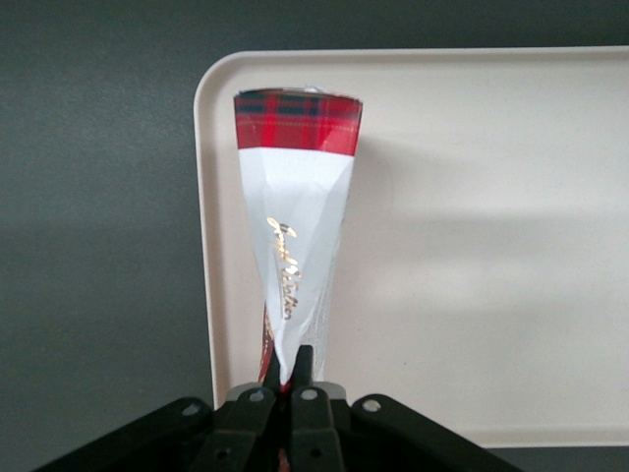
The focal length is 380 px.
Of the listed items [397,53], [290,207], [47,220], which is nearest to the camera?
[290,207]

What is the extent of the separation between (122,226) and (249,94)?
6.48 inches

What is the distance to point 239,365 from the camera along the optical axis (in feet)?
0.876

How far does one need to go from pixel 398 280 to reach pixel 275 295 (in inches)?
5.65

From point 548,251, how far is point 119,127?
290 millimetres

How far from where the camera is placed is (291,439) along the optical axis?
90 mm

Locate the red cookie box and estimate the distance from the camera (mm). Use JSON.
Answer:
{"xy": [296, 237], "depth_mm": 130}

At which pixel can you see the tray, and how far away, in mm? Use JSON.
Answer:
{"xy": [472, 197], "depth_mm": 246}

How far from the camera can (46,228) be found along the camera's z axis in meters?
0.250

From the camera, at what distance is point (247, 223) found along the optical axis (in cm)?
25.0

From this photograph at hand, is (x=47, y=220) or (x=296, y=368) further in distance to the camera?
(x=47, y=220)

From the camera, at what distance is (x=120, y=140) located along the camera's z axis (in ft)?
0.787

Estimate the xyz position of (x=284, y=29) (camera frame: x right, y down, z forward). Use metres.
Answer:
(-0.020, -0.127, 0.229)

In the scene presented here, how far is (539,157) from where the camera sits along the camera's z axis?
9.51 inches

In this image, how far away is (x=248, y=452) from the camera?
0.085 m

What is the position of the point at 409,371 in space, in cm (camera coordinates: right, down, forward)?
(6.5, 9.2, 26.8)

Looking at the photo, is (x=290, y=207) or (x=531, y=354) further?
(x=531, y=354)

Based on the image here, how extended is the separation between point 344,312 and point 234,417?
0.160 m

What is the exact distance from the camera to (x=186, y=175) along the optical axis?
0.244 metres
